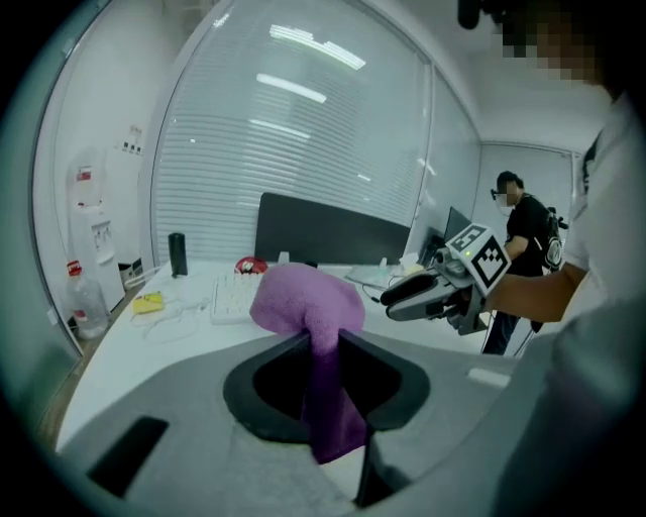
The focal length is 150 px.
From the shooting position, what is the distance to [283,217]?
49.8cm

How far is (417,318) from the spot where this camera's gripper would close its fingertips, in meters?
0.135

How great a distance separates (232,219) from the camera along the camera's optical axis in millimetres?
474

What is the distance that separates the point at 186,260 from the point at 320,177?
1.739 ft

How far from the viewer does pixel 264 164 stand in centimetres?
45.4

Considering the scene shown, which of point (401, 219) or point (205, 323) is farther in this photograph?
point (401, 219)

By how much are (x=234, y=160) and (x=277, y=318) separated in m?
0.531

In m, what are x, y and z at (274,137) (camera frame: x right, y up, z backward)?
(-0.166, 0.404, -0.432)

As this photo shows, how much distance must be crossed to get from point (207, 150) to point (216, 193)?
5.65 inches

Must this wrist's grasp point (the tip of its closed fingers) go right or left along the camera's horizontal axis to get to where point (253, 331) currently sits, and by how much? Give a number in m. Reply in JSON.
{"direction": "left", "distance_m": 0.136}

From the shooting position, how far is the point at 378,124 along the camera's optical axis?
558mm

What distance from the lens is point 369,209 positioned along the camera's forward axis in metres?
0.702

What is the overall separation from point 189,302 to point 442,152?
153.8 cm

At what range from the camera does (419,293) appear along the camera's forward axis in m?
0.189

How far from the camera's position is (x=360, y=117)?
20.38 inches

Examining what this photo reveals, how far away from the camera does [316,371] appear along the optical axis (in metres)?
0.090

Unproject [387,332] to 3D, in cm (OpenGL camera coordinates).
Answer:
(15.1, -18.1, -32.3)

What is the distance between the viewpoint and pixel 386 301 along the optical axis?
0.262 m

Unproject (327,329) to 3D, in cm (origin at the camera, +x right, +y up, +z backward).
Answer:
(0.3, -4.7, -9.2)

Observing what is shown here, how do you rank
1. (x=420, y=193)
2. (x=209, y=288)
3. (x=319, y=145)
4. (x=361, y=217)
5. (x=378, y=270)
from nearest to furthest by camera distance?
(x=209, y=288) < (x=319, y=145) < (x=361, y=217) < (x=378, y=270) < (x=420, y=193)

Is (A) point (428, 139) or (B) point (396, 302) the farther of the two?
(A) point (428, 139)

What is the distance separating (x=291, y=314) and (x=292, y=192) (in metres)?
0.514

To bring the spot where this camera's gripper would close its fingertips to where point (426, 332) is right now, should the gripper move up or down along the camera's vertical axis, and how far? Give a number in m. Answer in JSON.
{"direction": "down", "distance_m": 0.152}

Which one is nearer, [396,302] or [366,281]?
[396,302]

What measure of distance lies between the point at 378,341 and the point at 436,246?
2.964 ft

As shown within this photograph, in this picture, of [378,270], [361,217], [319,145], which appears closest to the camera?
[319,145]

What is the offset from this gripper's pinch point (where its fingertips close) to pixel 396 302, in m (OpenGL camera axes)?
(0.094, -0.011, -0.086)
